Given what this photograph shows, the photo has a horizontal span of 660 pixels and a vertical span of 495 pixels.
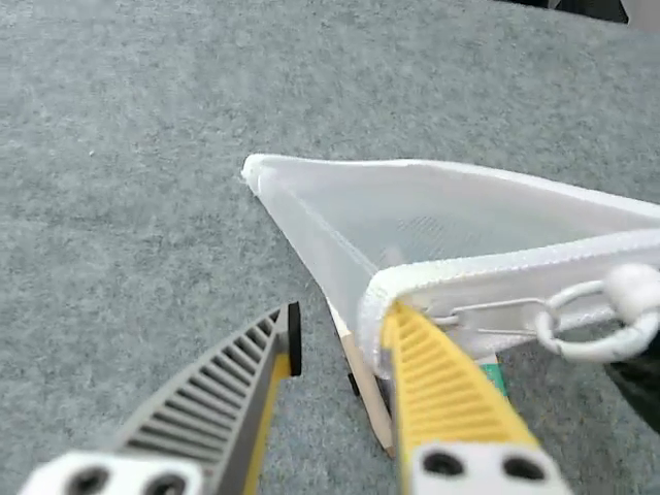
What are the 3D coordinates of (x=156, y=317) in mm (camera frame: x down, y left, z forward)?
(39, 86, 247)

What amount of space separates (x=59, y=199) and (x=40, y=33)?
134 mm

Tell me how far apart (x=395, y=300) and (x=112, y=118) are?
0.808 feet

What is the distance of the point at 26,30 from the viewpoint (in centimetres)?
31.8

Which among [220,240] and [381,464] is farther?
[220,240]

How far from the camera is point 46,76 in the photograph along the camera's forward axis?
0.303 metres

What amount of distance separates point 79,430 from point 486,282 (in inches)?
7.78

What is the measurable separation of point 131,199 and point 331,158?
0.411ft

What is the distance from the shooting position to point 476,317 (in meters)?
0.133

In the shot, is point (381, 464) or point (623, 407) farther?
point (623, 407)

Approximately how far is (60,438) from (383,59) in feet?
1.029

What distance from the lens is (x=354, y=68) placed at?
1.130 feet

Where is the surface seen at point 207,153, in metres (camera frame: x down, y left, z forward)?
(-0.056, 0.070, 0.295)

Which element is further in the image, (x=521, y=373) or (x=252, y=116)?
(x=252, y=116)

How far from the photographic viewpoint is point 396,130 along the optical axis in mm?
325

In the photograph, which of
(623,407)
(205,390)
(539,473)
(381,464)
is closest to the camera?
(539,473)

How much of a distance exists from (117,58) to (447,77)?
23.4 cm

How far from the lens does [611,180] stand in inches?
13.00

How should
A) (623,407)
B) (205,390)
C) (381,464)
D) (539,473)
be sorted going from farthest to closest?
(623,407)
(381,464)
(205,390)
(539,473)

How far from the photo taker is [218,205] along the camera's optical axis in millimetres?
280

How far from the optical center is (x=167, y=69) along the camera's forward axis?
1.047ft

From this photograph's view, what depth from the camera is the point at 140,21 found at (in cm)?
33.6

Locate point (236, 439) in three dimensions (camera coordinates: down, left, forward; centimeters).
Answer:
(3.5, 1.5, 8.3)
